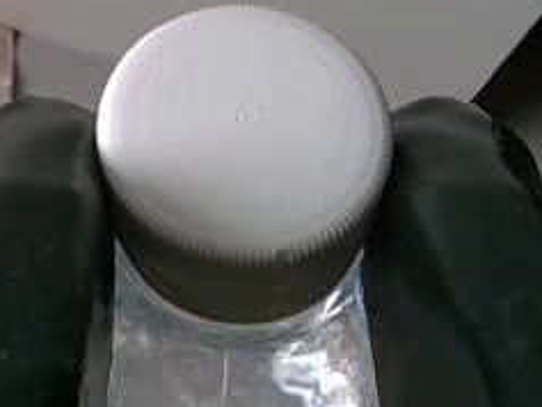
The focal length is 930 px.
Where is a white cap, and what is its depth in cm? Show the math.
Location: (241, 124)
Opposite edges: (181, 304), (289, 18)
Apparent size = sqrt((289 - 181)^2 + (304 - 18)^2) = 306 px
True size ≈ 2.9 cm
Distance from the camera = focal length * true size / apparent size = 930 * 2.9 / 306 = 8.8 cm
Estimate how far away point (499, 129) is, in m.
0.083
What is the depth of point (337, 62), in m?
0.086
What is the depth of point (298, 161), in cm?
8.1
